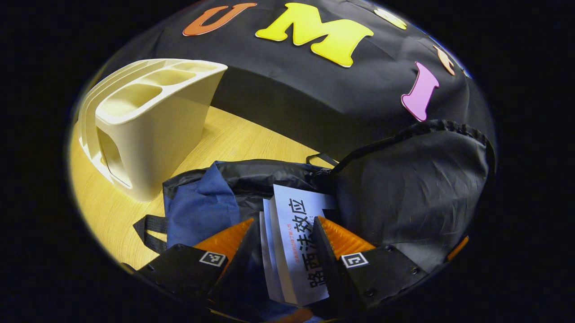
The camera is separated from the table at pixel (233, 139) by 32.7 centimeters.
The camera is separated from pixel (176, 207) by 11.7 centimeters.
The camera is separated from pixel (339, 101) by 36.8 centimeters.
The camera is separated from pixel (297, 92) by 37.3 centimeters.
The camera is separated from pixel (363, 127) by 41.3 centimeters.
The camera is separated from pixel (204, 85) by 14.8 centimeters.
